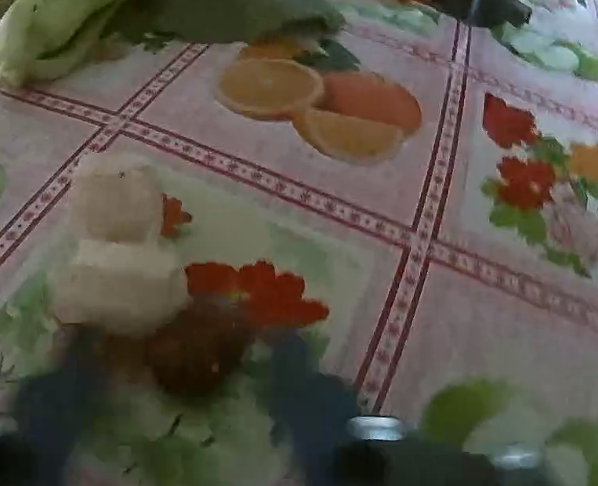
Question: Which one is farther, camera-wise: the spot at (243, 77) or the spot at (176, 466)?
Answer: the spot at (243, 77)

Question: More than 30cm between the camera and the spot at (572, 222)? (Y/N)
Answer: N

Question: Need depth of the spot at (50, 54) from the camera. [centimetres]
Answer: roughly 18.0cm

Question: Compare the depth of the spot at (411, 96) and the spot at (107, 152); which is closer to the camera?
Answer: the spot at (107, 152)

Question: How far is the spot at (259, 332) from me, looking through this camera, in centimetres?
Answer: roughly 13.4cm

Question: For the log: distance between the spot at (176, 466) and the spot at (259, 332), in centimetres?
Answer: roughly 4.3cm

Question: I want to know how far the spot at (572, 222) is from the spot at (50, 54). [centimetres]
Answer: roughly 23.3cm

